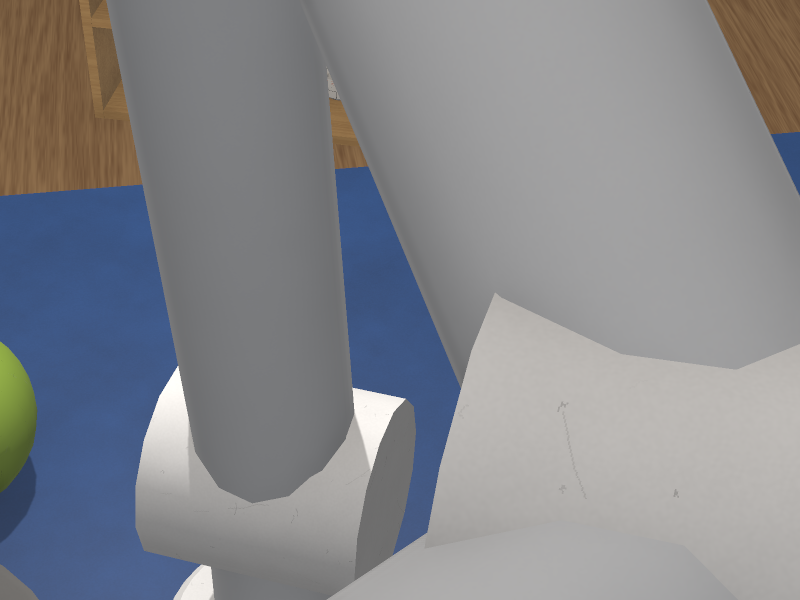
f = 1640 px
**Question:** Need the closer of the spot at pixel [687, 121] and the spot at pixel [336, 469] to the camera. Answer in a sentence.
**Answer:** Comparing how far the spot at pixel [687, 121] and the spot at pixel [336, 469] are from the camera, the nearer is the spot at pixel [687, 121].

**Question:** Need the closer of the spot at pixel [484, 178] and the spot at pixel [214, 525] to the camera. Answer in a sentence.
**Answer:** Comparing how far the spot at pixel [484, 178] and the spot at pixel [214, 525] are from the camera, the nearer is the spot at pixel [484, 178].

**Question:** Need the closer of the spot at pixel [353, 256] and the spot at pixel [588, 155] to the camera. Answer in a sentence.
**Answer:** Comparing how far the spot at pixel [353, 256] and the spot at pixel [588, 155] are from the camera, the nearer is the spot at pixel [588, 155].

**Question:** Measure how far the spot at pixel [214, 525] and the spot at pixel [588, 155] are from each other. Answer in a sentence.
**Answer:** The direct distance between the spot at pixel [214, 525] and the spot at pixel [588, 155] works out to 343 mm.

**Question:** How long would a straight line from the spot at pixel [118, 81] to the spot at pixel [336, 469] be? Answer in a sentence.
**Answer:** The spot at pixel [118, 81] and the spot at pixel [336, 469] are 1897 mm apart.

**Question:** What's the as-the-crow-flies distance from the spot at pixel [484, 178] to the spot at pixel [353, 256]? Reply in plain English.
**Answer:** Straight-line distance, the spot at pixel [484, 178] to the spot at pixel [353, 256]: 611 mm.

**Question:** please estimate depth for the spot at pixel [118, 81]
Answer in a sentence.
**Answer:** From the viewpoint of this photo, the spot at pixel [118, 81] is 2338 mm away.

